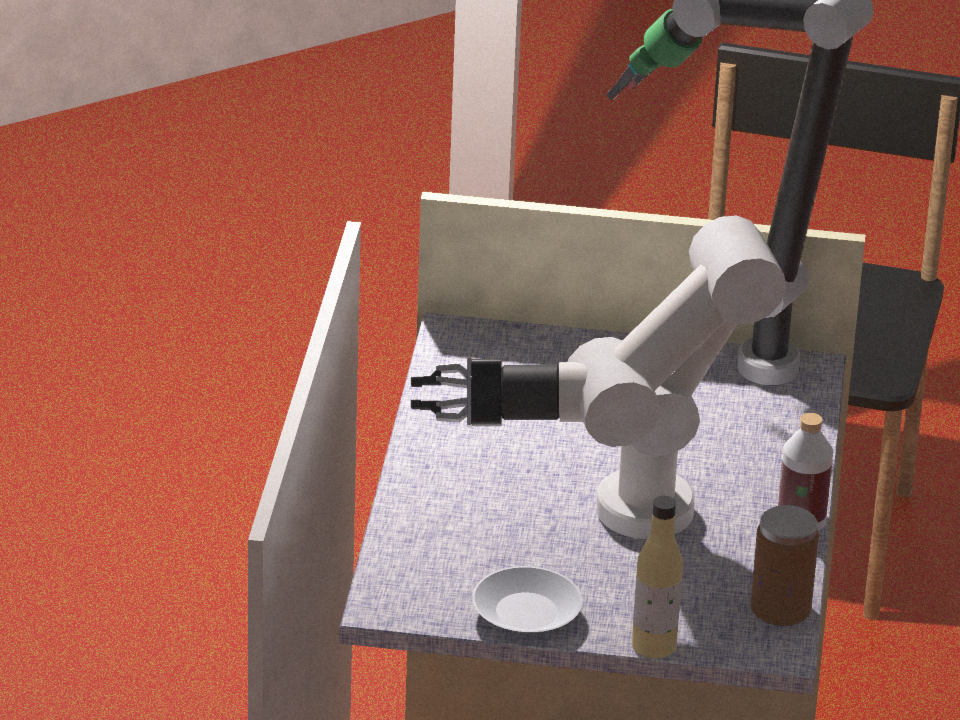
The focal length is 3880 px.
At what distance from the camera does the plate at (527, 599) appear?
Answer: Approximately 17.1 feet.
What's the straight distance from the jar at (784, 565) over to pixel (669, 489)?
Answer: Approximately 0.9 feet.
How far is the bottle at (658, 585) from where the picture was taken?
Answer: Approximately 16.6 feet.
